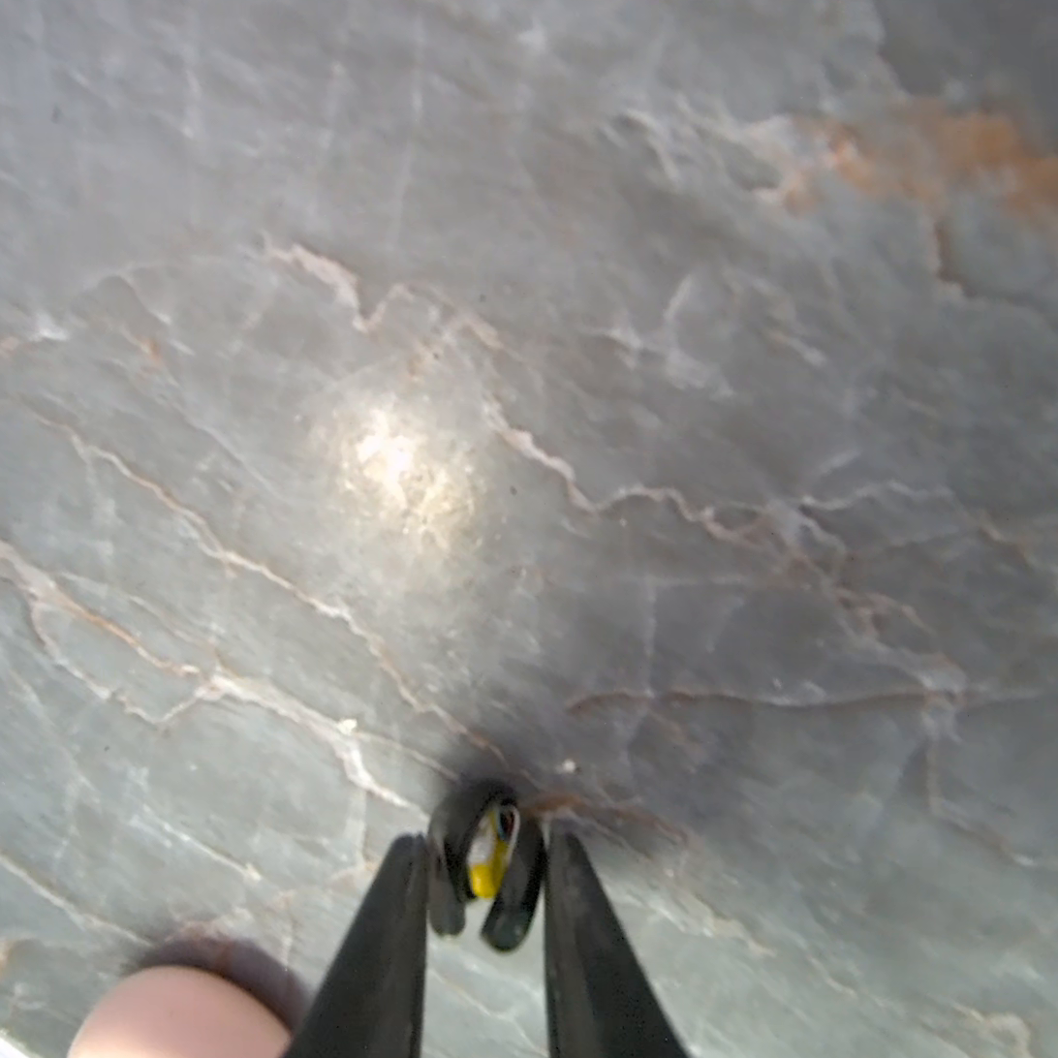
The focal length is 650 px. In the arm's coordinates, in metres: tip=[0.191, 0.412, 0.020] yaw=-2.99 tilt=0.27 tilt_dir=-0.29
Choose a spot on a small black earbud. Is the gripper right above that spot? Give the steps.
Small black earbud: pixel (488, 853)
Going straight down, the gripper lands at: (475, 872)
Error right in the picture ≈ 0.001 m
Error up in the picture ≈ 0.003 m
Picture right, in the arm's axes = (cos(yaw), sin(yaw)) = (cos(-2.99), sin(-2.99)) = (-0.989, -0.151)
Picture up, in the arm's axes = (-sin(yaw), cos(yaw)) = (0.151, -0.989)
Move = error right × picture right + error up × picture up = 0.001 × (-0.989, -0.151) + 0.003 × (0.151, -0.989) = (-0.001, -0.003) m
Target = tip + move = (0.191, 0.412) + (-0.001, -0.003) = (0.190, 0.409) m
Distance to move = √((-0.001)² + (-0.003)²) = 0.003 m
Lined up (within 0.02 m)? 0.003 < 0.02, so yes
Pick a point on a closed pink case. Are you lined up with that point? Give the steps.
Closed pink case: pixel (178, 1034)
Going straight down, the gripper lands at: (475, 872)
Error right in the picture ≈ -0.054 m
Error up in the picture ≈ -0.045 m
Picture right, in the arm's axes = (cos(yaw), sin(yaw)) = (cos(-2.99), sin(-2.99)) = (-0.989, -0.151)
Picture up, in the arm's axes = (-sin(yaw), cos(yaw)) = (0.151, -0.989)
Move = error right × picture right + error up × picture up = -0.054 × (-0.989, -0.151) + (-0.045) × (0.151, -0.989) = (0.047, 0.053) m
Target = tip + move = (0.191, 0.412) + (0.047, 0.053) = (0.238, 0.465) m
Distance to move = √(0.047² + 0.053²) = 0.071 m
Lined up (within 0.02 m)? 0.071 ≥ 0.02, so no
